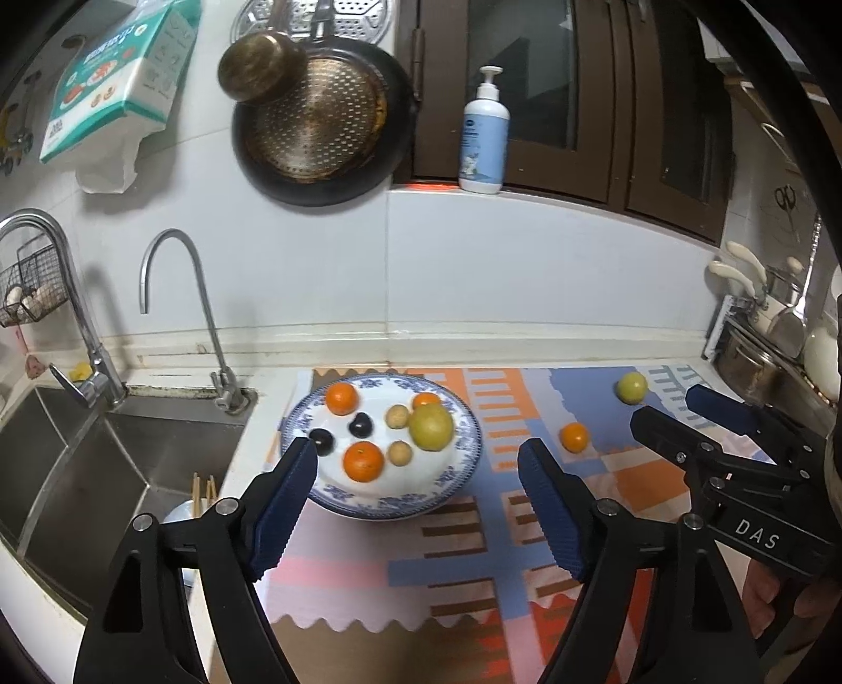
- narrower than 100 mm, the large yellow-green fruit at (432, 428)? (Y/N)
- Y
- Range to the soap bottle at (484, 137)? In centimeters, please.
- 33.2 cm
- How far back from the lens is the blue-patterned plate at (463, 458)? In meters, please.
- 0.316 m
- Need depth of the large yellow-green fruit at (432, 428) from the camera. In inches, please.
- 12.5 in
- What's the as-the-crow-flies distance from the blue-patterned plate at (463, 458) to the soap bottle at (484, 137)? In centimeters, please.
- 38.1 cm
